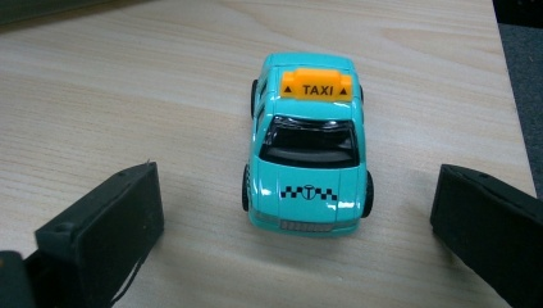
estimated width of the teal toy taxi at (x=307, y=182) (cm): 3.3
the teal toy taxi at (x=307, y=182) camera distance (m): 0.079
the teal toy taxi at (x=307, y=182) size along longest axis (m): 0.061
